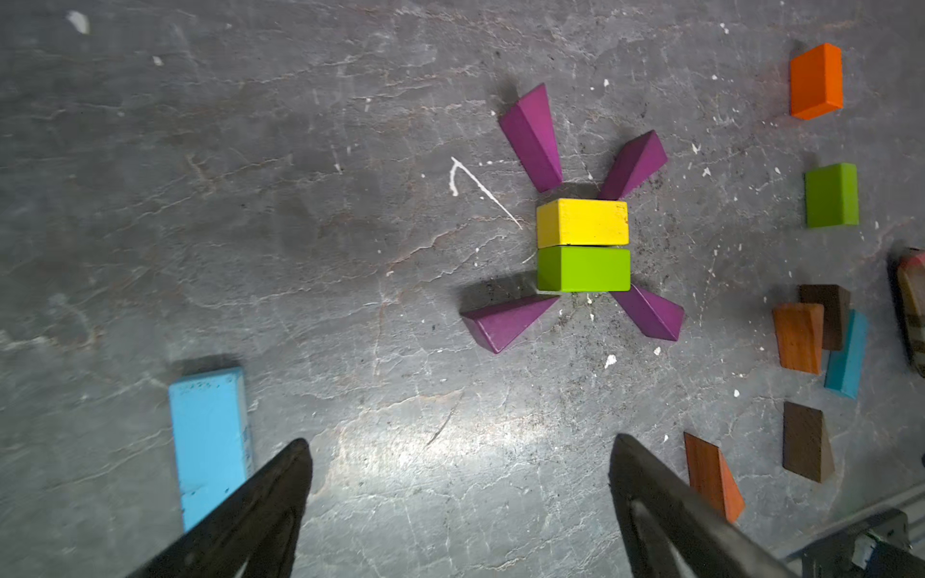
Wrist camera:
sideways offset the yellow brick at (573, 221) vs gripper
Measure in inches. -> 3.0 in to the right to line up with the yellow brick at (573, 221).
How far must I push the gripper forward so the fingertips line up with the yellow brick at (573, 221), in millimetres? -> Close to 148 mm.
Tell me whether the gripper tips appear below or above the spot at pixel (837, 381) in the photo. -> In the photo, the gripper tips are below the spot at pixel (837, 381).
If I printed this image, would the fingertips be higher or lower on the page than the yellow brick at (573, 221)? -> The fingertips are lower in the image.
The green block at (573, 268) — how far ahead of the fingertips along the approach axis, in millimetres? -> About 134 mm.
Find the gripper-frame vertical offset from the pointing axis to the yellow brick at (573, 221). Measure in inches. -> The up/down move of the end effector in its own frame that lines it up with the yellow brick at (573, 221) is 0.8 in up.
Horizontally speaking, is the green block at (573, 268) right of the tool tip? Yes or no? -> Yes
